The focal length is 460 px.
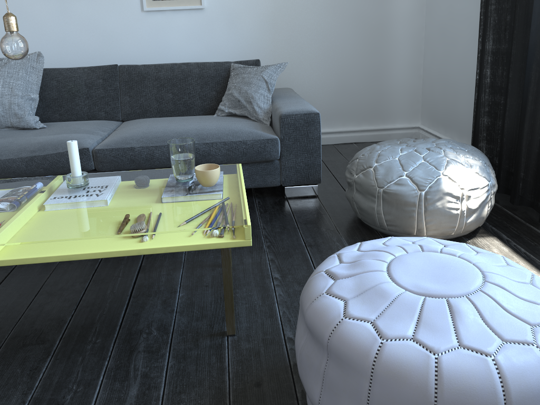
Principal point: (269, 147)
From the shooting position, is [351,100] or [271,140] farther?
[351,100]

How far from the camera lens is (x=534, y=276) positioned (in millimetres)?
1066

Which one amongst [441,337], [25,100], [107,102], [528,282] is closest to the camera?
[441,337]

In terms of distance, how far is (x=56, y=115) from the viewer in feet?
9.84

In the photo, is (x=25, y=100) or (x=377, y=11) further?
(x=377, y=11)

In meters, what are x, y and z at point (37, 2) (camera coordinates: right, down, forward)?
(-1.62, -1.01, 3.24)

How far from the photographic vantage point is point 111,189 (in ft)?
34.2

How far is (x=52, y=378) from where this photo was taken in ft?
4.25

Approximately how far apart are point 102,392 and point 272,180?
144 cm

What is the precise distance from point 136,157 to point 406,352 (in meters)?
1.81

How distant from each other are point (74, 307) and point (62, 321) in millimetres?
82

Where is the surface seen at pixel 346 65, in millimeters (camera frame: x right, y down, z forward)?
(587, -627, 3574)

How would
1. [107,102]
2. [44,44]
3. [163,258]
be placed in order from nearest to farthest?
[163,258]
[107,102]
[44,44]

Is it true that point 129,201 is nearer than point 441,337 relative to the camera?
No

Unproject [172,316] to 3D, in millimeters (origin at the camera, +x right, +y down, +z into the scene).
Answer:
(-328, 566, 1556)

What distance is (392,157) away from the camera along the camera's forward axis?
204 centimetres

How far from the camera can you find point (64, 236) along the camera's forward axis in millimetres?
9675

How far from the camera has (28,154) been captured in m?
2.35

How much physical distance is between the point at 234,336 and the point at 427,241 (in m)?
0.66

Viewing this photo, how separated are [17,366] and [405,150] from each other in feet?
5.40

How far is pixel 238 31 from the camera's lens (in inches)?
135

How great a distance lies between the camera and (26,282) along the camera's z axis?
1804 mm

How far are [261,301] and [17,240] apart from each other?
9.15 m
